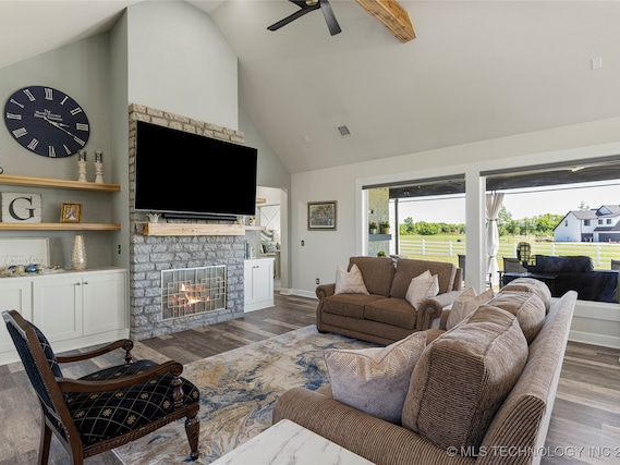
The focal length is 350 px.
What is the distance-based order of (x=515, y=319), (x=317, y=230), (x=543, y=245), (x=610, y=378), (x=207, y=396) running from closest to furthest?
(x=515, y=319) → (x=207, y=396) → (x=610, y=378) → (x=543, y=245) → (x=317, y=230)

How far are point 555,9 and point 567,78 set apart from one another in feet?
2.67

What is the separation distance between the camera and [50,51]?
4.16 metres

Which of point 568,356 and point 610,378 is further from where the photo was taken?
point 568,356

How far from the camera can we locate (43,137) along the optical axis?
4091mm

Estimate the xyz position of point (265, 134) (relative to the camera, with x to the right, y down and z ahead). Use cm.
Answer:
(-88, -191, 680)

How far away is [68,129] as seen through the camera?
14.0 feet

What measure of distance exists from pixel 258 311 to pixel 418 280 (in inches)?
109

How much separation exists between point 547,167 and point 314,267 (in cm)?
411

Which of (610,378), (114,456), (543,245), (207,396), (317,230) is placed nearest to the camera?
(114,456)

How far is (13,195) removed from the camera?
388 centimetres

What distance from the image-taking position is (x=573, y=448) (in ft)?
7.22

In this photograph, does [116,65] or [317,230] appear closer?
[116,65]

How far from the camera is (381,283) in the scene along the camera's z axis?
14.9 ft

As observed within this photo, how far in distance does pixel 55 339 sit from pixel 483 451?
14.1ft

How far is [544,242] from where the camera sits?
482 centimetres

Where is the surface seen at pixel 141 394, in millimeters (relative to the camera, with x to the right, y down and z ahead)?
(-879, 843, 1785)

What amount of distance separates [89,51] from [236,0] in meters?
2.05

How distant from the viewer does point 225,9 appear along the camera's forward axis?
490 cm

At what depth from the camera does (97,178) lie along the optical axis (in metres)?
4.30

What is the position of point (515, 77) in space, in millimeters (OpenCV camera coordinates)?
(2364, -1780, 4118)

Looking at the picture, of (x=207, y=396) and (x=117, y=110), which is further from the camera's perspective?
(x=117, y=110)

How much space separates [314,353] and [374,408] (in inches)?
98.9
